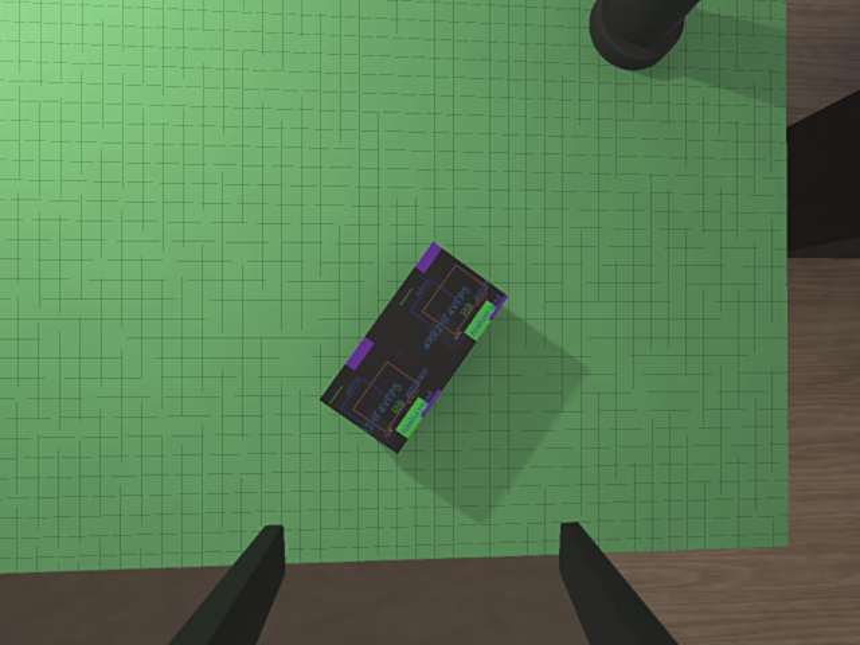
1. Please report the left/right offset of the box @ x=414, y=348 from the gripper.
left by 0.7 cm
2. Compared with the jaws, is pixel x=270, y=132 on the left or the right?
left
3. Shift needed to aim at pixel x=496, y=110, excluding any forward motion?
right by 7.4 cm; up by 24.3 cm
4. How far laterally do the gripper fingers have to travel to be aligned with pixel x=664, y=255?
right by 24.8 cm
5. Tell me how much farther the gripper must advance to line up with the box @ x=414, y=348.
approximately 23.0 cm
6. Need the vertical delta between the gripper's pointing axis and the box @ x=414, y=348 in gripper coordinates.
up by 1.8 cm
